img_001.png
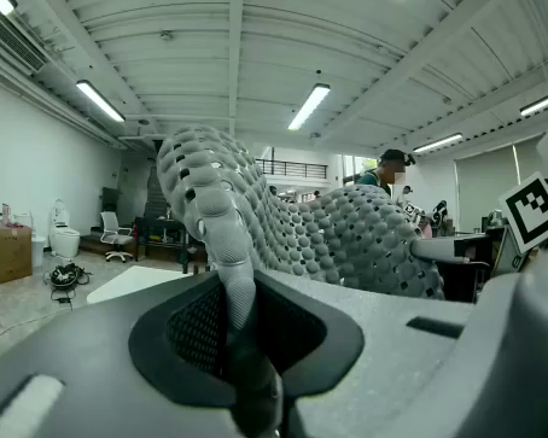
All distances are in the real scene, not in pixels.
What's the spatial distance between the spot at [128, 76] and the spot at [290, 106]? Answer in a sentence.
It comes to 8.4ft.
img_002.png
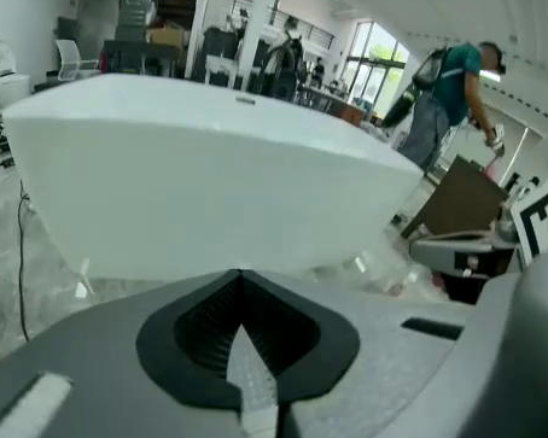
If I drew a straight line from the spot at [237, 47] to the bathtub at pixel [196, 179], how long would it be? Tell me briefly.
Estimated: 11.1ft.
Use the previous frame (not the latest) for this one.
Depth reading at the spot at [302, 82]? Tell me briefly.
About 6.7ft.
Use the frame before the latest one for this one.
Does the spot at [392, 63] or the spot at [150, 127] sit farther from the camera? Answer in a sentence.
The spot at [150, 127] is farther.
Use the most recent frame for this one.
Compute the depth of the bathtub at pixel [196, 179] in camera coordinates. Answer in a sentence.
It's roughly 1.2ft from the lens.
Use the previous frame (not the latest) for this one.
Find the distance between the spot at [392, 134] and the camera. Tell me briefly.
Depth: 11.8ft.
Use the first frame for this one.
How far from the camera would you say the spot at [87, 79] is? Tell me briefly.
About 4.2ft from the camera.
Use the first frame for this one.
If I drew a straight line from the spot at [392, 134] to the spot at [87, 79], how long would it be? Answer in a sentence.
The distance is about 19.4ft.
